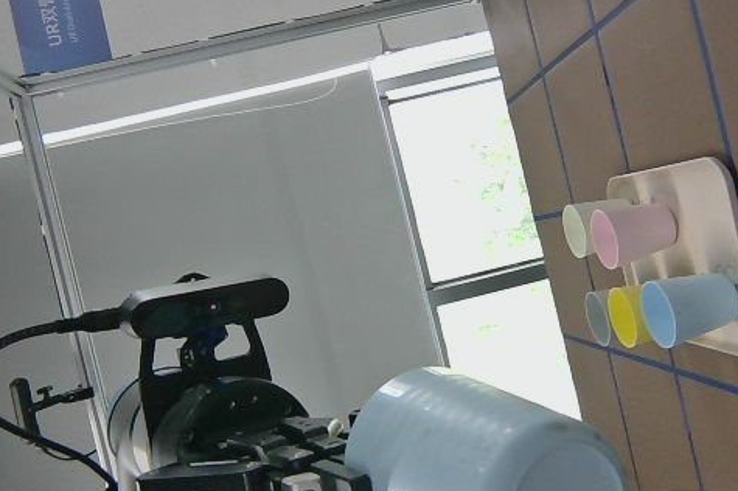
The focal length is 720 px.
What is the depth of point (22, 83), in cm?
146.1
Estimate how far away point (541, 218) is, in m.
1.38
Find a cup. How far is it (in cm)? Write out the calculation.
Pixel: (687, 308)
Endpoints: (685, 277), (699, 334)
Size in pixels = sqrt((699 - 685)^2 + (334 - 277)^2) = 59 px
Real size ≈ 6.4 cm
Distance = focal length * real size / size in pixels = 720 * 6.4 / 59 = 78.1 cm
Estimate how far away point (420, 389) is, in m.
0.29
